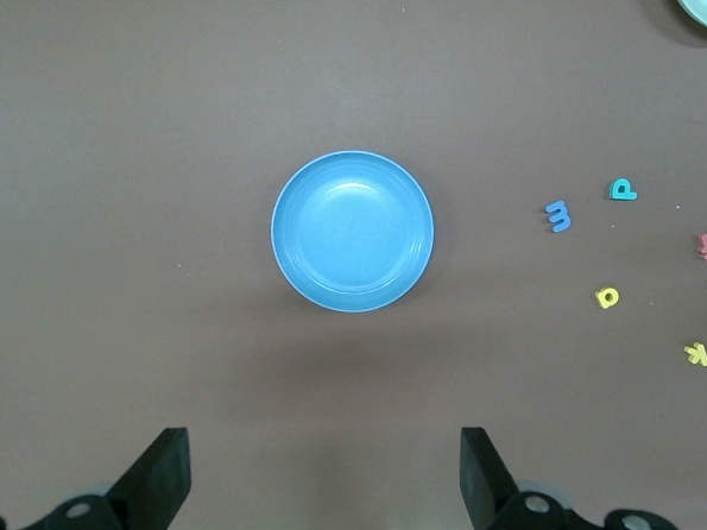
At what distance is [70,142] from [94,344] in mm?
261

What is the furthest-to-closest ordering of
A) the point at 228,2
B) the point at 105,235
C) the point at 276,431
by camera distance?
the point at 276,431, the point at 105,235, the point at 228,2

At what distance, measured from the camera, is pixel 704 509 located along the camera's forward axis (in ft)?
2.136

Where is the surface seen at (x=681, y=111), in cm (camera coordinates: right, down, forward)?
(40.2, -18.9, 55.7)

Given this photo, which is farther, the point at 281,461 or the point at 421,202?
the point at 281,461

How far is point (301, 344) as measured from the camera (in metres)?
0.610

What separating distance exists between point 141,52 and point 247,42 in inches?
5.01

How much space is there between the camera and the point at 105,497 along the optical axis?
0.113 m

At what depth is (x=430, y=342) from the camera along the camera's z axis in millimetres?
609

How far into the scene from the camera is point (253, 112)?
1.831 ft

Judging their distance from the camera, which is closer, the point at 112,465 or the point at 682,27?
the point at 682,27

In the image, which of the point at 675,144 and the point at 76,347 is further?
the point at 76,347

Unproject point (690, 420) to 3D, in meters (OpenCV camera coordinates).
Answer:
(0.465, 0.214, 0.628)

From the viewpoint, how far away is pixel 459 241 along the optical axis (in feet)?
1.921

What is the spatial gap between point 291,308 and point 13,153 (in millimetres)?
394

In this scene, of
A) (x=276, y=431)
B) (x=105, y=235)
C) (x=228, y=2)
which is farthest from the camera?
(x=276, y=431)

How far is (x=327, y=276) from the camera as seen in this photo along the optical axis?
58.6cm

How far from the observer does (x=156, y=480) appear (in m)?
0.125

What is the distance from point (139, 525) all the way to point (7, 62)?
25.22 inches

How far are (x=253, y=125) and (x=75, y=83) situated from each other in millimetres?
220

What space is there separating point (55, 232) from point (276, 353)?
32.2 cm

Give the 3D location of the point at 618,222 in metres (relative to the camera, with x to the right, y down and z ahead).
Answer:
(0.337, -0.054, 0.581)

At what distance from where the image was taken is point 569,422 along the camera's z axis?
2.063 ft
